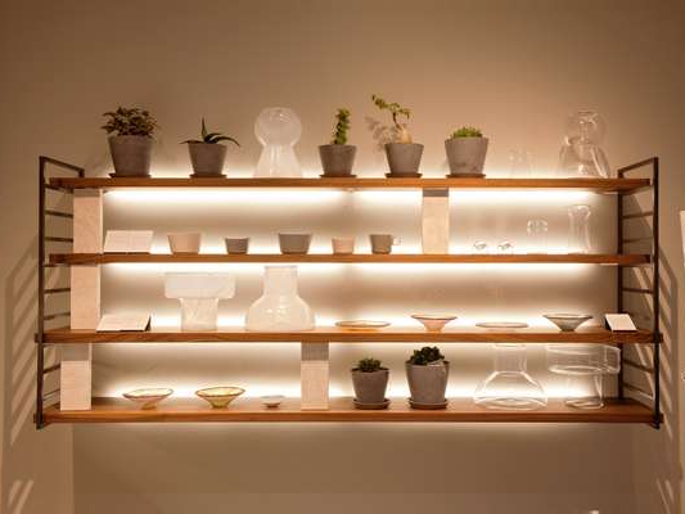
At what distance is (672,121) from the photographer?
302 cm

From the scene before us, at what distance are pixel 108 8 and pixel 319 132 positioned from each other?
1.08 m

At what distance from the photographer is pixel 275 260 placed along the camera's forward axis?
9.07 feet

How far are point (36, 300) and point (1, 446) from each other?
0.66 m

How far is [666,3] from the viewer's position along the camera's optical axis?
3.03 metres

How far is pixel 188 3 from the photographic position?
3.06 metres

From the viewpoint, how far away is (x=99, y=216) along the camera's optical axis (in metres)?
2.82

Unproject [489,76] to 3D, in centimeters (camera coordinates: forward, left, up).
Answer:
(303, -65, 80)

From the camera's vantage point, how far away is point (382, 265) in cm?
302

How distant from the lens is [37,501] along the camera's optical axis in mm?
3027

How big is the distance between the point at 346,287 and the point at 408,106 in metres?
0.84

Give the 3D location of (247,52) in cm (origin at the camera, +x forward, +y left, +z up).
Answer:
(305, 42, 90)

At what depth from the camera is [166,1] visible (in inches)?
120

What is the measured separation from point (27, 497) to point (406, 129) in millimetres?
2297

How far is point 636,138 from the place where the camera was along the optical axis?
119 inches

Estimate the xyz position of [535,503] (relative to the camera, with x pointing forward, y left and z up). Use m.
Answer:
(2.97, -0.83, -1.07)

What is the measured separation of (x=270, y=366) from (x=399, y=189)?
954 millimetres

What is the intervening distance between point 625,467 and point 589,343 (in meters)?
0.62
